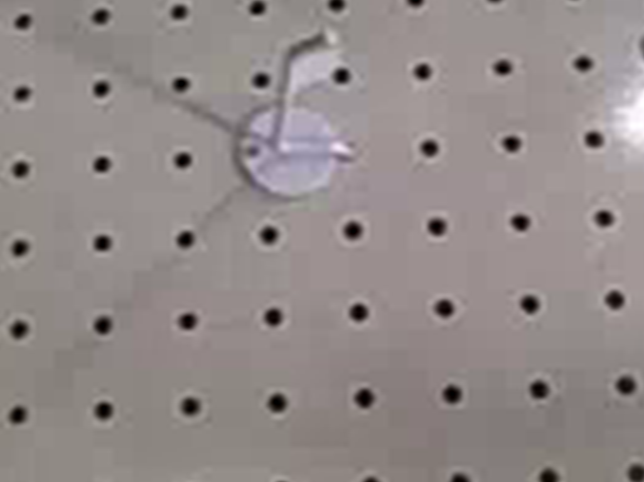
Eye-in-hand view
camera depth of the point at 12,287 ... 35.9 centimeters
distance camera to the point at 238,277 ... 36.3 centimeters
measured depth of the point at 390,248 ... 36.8 centimeters
